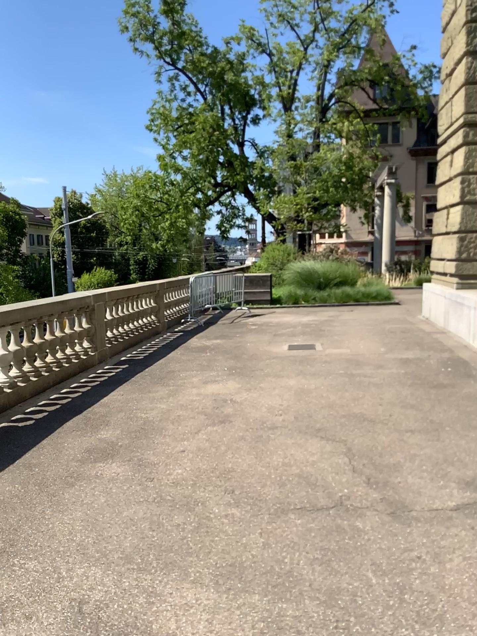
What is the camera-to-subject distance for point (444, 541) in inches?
107

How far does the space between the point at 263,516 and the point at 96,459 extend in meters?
1.63

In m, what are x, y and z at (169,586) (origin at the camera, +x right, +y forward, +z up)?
(-0.32, 2.47, -1.29)

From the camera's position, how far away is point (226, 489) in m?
3.46

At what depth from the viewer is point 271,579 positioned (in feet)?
8.14

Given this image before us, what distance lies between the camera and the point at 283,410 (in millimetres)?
4992

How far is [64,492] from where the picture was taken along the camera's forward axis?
357 centimetres

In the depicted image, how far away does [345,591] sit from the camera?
2.36m

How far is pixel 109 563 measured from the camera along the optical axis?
269 cm

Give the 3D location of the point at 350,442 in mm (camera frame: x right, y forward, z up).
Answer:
(892, 4172, -1037)

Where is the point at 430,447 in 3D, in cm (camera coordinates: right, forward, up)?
(147, 402, -104)

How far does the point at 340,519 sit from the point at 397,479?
2.20 feet

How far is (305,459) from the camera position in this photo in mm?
3881

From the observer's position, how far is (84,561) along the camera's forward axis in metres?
2.73

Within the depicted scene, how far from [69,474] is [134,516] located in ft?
3.02
